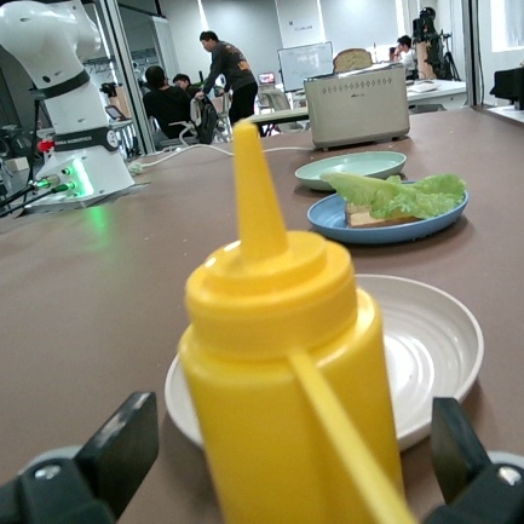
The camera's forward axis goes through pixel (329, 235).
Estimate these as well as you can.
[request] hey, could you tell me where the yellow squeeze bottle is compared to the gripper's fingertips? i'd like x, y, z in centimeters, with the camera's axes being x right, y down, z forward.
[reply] [0.0, -3.1, -5.6]
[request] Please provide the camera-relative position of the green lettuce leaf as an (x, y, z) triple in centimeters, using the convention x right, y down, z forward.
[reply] [11.9, -4.6, 54.5]
